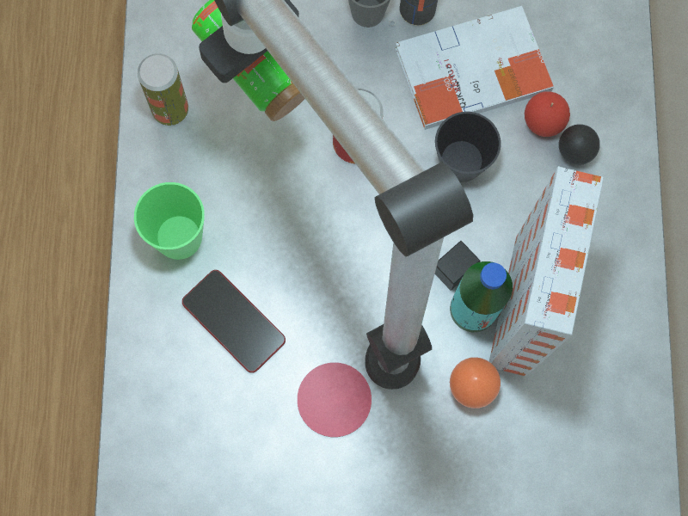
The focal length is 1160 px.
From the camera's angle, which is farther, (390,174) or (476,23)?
(476,23)

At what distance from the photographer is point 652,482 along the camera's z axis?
1535 mm

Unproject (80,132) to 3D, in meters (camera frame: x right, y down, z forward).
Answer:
(-0.568, -0.272, 2.508)

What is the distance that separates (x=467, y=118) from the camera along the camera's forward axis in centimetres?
159.1

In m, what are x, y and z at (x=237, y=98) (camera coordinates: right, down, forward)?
(-0.152, -0.228, 1.661)

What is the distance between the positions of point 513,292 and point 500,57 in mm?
385

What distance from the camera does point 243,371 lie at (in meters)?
1.563

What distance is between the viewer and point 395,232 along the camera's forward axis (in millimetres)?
938

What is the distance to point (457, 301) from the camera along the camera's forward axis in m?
1.508

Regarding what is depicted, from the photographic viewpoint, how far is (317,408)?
5.080 feet

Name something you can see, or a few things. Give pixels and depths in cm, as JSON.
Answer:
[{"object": "box", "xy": [547, 273], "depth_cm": 129.3}, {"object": "book", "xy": [473, 66], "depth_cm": 166.0}]

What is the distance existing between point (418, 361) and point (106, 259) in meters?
1.090

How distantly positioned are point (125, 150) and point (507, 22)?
57.7 cm

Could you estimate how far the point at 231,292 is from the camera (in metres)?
1.582

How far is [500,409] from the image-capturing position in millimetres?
1556

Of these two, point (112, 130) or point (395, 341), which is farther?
point (112, 130)

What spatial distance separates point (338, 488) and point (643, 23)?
2.633ft

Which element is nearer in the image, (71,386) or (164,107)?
(164,107)
